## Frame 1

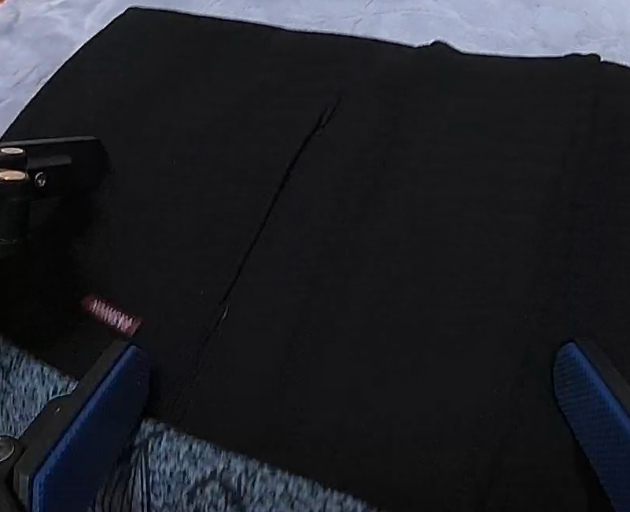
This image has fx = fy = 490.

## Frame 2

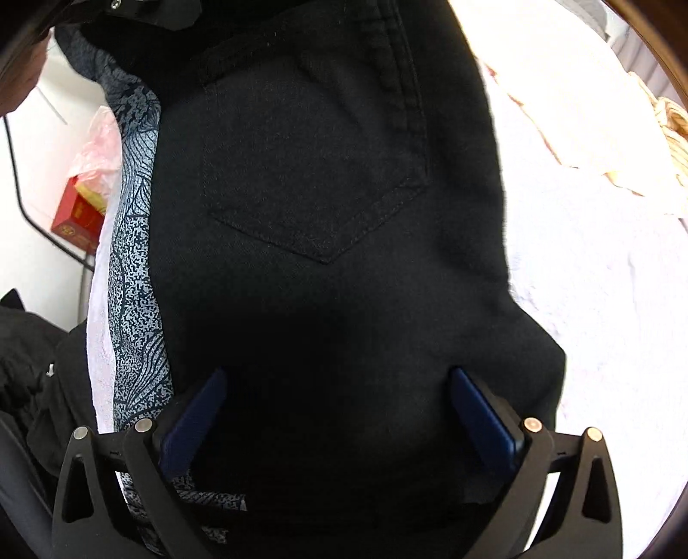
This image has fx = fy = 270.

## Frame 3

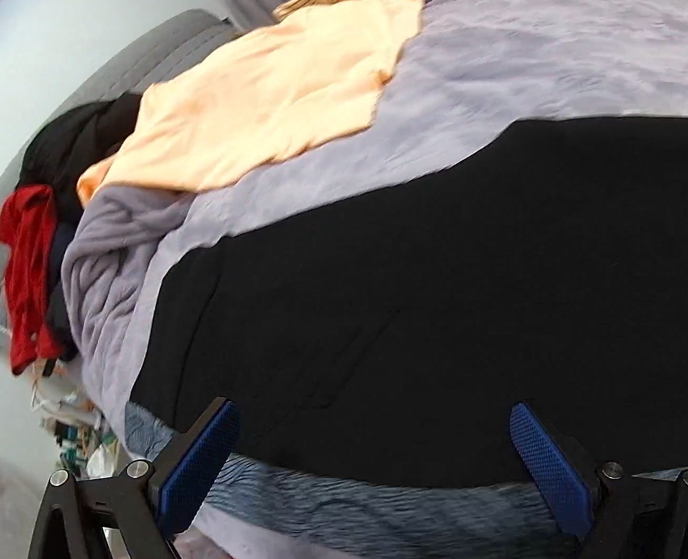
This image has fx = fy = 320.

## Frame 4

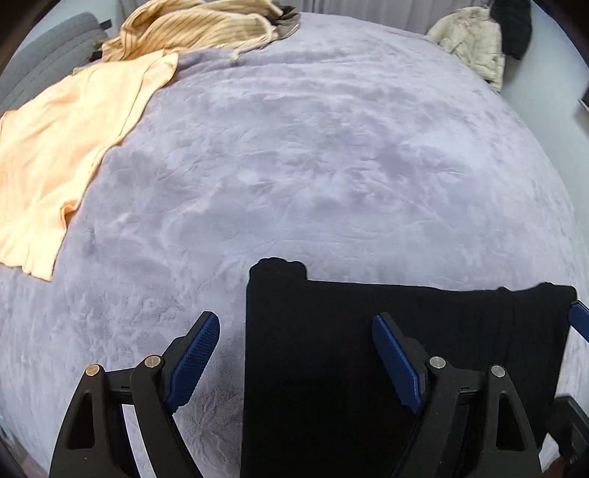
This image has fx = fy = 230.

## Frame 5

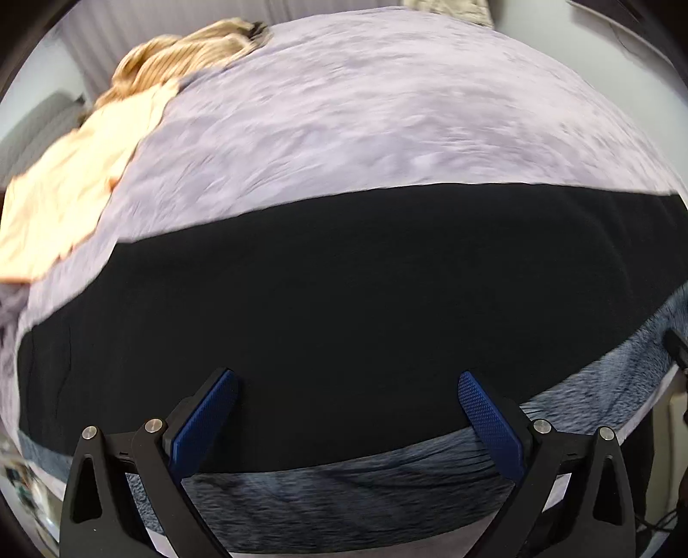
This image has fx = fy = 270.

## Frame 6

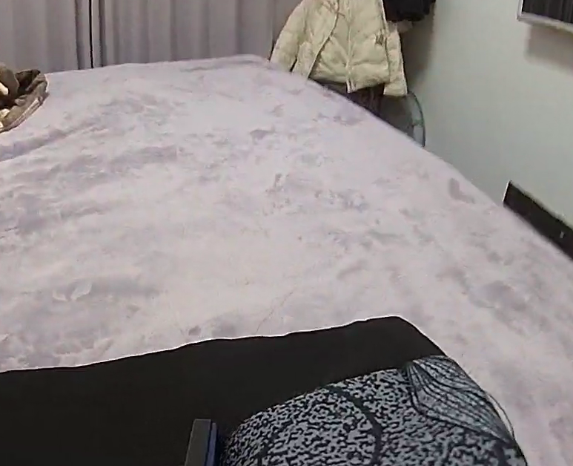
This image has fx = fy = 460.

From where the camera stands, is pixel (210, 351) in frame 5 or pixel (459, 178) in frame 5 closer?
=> Pixel (210, 351) in frame 5.
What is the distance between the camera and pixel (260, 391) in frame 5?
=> 10.5 centimeters.
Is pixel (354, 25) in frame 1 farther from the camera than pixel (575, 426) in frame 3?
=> Yes.
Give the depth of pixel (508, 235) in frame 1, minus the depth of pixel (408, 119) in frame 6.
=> -179.7 centimeters.
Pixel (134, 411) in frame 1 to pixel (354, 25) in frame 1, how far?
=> 22.2 centimeters.
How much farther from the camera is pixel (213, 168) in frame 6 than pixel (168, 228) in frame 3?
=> 22.0 centimeters.
